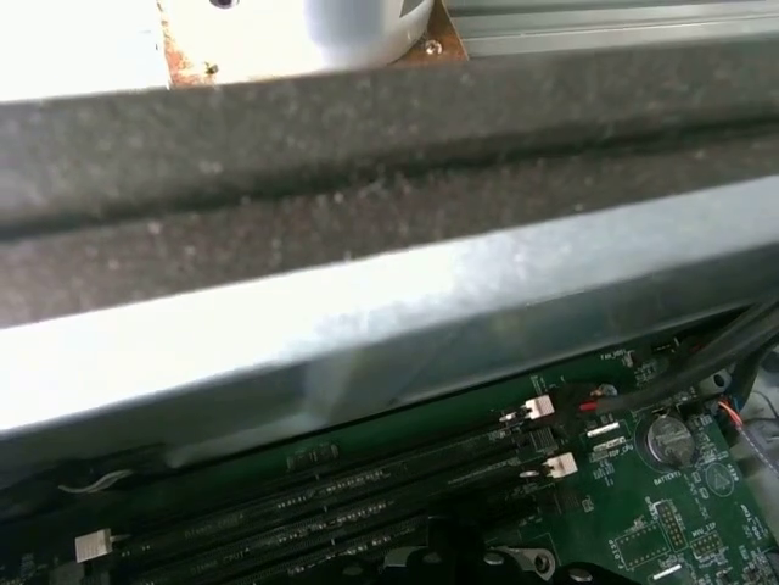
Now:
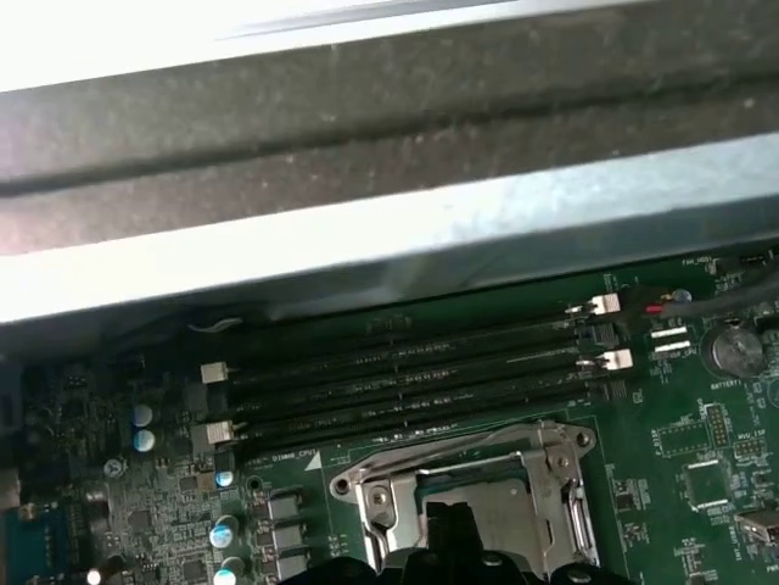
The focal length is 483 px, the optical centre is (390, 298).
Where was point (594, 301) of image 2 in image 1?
[527, 405]
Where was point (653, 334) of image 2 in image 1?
[588, 433]
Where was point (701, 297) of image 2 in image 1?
[627, 390]
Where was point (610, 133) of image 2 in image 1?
[568, 186]
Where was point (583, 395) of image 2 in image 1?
[533, 511]
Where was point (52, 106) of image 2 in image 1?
out of view
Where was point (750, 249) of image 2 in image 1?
[657, 339]
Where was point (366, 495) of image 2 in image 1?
out of view
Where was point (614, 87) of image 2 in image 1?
[563, 135]
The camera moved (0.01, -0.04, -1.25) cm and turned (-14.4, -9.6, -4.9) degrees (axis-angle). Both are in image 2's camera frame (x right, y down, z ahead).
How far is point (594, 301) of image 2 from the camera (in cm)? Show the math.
Match in image 1: (527, 405)
Lens distortion: small
Without the rotation = (527, 405) rotated by (14.4, 9.6, 4.9) degrees = (610, 300)
Shift in x = 610 - 594 = 16 px
Pixels from centre = 610 - 390 = 220 px
Depth = (focal length · move right - pixels from centre · move ahead) / shift = (483 · 0.01 - 220 · (-1.25)) / 16 = (4.83 - (-275)) / 16 = 279.83 / 16 = 17.5 cm
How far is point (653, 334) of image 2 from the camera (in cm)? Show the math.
Match in image 1: (588, 433)
Lens distortion: small
Without the rotation = (588, 433) rotated by (14.4, 9.6, 4.9) degrees = (671, 334)
Shift in x = 671 - 653 = 18 px
Pixels from centre = 671 - 390 = 281 px
Depth = (focal length · move right - pixels from centre · move ahead) / shift = (483 · 0.01 - 281 · (-1.25)) / 18 = (4.83 - (-351.25)) / 18 = 356.08 / 18 = 19.8 cm
